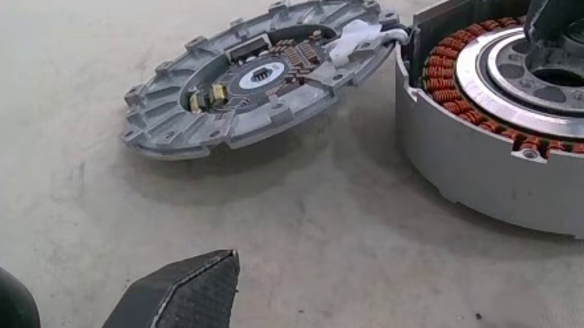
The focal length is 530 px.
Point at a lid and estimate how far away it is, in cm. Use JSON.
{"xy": [250, 82], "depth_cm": 16.2}
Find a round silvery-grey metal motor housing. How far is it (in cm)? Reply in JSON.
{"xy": [568, 193], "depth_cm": 11.5}
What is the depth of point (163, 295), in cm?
7.3
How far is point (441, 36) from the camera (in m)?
0.163
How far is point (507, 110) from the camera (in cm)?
13.0
